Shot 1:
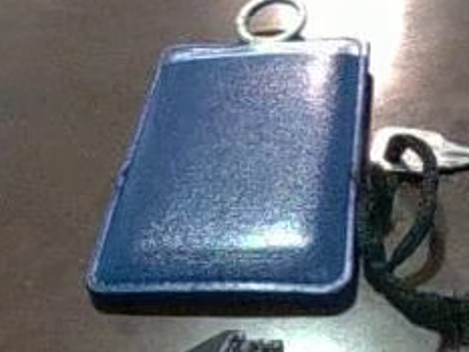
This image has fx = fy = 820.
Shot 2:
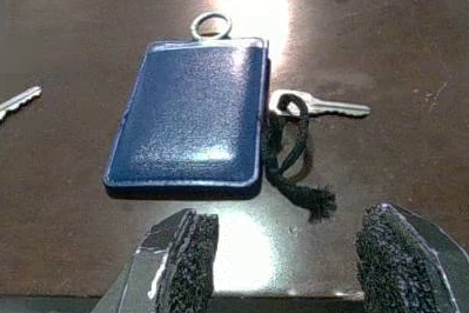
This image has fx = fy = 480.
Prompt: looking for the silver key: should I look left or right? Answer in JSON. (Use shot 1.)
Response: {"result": "right"}

